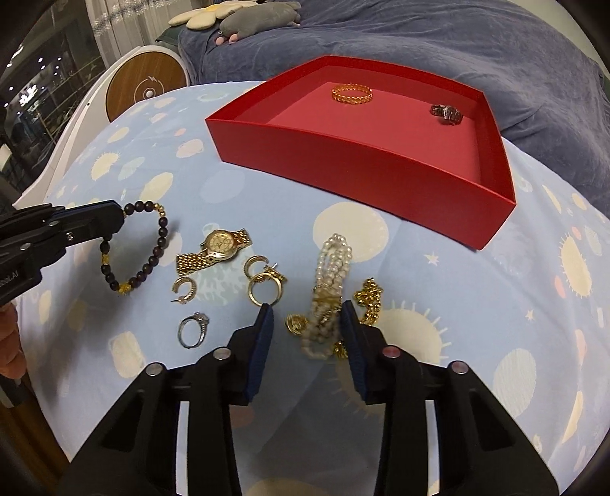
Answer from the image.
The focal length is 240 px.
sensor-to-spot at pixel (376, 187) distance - 14.5 centimeters.
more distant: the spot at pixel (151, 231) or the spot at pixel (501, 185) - The spot at pixel (151, 231).
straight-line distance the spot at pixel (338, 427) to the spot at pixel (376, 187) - 14.3 centimeters.
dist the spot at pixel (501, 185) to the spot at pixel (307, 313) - 15.5 centimeters.
